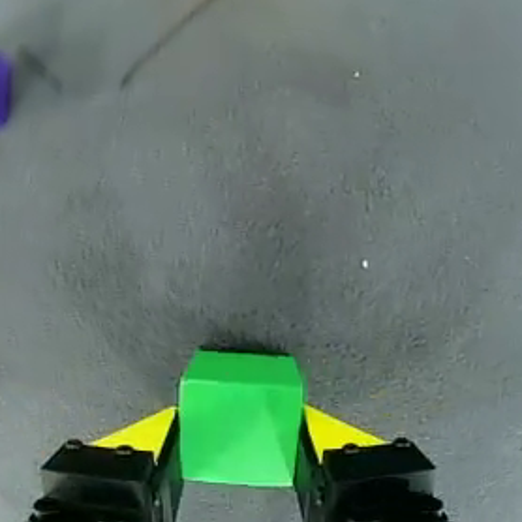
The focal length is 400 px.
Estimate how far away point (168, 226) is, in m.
0.123
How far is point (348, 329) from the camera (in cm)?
12.1
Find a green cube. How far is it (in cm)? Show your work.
Location: (237, 419)
Opposite edges: (176, 413), (302, 423)
Apparent span = √((302 - 176)² + (423 - 413)²) = 126 px
Physical span ≈ 3.0 cm
Distance from the camera = focal length × physical span / apparent span = 400 × 3.0 / 126 = 9.5 cm
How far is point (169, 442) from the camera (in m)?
0.087
